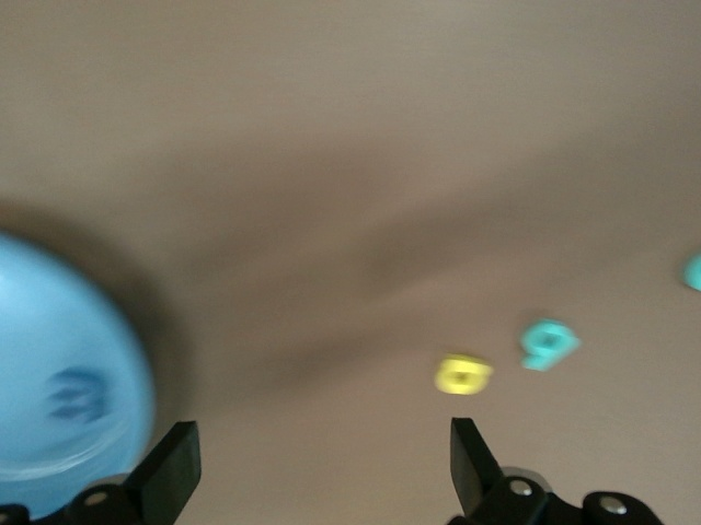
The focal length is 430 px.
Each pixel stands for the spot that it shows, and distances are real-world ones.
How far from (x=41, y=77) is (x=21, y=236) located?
0.273ft

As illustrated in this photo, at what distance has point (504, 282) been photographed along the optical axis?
0.824 ft

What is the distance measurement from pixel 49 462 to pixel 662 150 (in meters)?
0.410

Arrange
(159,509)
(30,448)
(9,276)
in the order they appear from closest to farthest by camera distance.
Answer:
(159,509), (9,276), (30,448)

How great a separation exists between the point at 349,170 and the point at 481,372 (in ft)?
0.502

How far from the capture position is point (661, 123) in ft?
0.723

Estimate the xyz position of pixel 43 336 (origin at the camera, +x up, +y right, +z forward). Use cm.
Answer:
(-3.9, -17.7, 24.0)

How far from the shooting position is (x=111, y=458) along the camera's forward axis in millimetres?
267

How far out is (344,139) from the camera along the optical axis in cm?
21.5

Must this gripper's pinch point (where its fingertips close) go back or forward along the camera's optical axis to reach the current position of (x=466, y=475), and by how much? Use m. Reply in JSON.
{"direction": "back", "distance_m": 0.037}

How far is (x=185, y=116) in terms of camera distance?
207mm

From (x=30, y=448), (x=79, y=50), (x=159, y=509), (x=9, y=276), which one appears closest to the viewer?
(x=159, y=509)

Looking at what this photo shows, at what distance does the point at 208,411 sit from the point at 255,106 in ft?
0.627

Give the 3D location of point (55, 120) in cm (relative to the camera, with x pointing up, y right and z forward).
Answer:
(7.1, -14.5, 20.4)

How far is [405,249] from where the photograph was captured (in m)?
0.240

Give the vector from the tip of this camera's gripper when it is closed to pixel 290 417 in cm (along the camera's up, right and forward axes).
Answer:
(-3.7, -3.1, 11.6)

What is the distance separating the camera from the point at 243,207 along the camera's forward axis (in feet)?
0.740

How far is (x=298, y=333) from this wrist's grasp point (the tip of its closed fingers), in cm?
9.7

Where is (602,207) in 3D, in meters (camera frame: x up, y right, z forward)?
(0.034, 0.140, 0.236)

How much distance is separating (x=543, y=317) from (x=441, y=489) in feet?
0.500

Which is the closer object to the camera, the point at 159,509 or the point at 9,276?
the point at 159,509

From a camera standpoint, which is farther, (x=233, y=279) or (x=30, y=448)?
(x=30, y=448)

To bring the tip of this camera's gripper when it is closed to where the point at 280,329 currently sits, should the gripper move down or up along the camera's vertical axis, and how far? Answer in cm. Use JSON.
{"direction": "up", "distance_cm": 2.5}

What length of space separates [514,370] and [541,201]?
0.366 feet

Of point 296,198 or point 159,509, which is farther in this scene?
point 296,198

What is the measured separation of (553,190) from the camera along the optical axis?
0.759 ft

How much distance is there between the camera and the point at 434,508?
0.320 m
